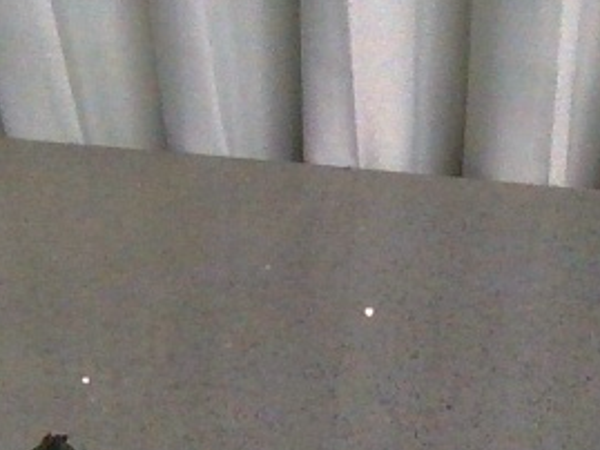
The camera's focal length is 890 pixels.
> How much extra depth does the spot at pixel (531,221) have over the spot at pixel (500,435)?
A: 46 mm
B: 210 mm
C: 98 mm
B
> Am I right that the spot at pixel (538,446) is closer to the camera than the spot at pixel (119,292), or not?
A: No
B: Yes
B
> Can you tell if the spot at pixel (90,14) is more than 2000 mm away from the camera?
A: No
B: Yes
A
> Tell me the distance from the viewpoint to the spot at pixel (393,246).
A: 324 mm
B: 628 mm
B
